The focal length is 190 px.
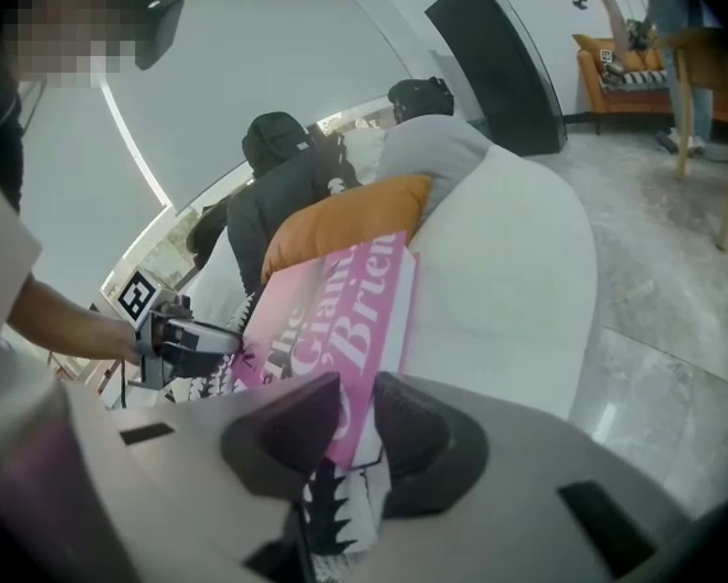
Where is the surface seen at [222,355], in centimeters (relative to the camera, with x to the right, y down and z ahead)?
(-17.8, 8.4, 20.6)

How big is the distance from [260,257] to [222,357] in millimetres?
247

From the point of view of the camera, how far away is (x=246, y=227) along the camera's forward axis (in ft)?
1.188

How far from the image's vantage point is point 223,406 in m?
0.062

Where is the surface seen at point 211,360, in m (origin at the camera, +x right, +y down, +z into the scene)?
(-0.197, 0.093, 0.203)

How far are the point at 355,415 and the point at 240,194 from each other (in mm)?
479

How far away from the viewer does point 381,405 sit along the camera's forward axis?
93mm

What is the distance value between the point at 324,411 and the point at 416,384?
4.7cm

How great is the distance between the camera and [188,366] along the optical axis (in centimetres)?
18.7

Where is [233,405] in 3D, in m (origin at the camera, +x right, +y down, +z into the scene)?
(-0.051, 0.047, 0.063)

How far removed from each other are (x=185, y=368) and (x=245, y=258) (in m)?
0.267

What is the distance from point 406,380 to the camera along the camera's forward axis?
86mm

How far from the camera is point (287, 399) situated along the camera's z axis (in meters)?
0.068

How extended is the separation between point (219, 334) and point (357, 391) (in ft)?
0.662

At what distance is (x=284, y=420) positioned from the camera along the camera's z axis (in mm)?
64

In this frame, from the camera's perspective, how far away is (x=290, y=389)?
0.074 meters

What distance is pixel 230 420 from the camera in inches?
2.21

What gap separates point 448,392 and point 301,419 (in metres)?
0.061
